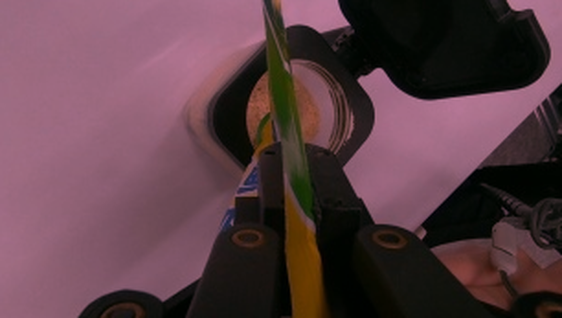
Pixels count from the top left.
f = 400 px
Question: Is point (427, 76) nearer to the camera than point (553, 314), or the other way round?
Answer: Point (553, 314).

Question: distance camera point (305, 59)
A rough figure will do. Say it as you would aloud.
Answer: Two hundred millimetres.

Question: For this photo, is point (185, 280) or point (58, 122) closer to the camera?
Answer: Point (58, 122).

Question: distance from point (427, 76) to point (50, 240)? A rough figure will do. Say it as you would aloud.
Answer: Two hundred thirty-one millimetres.

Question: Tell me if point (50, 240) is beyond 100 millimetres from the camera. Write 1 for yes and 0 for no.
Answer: 1

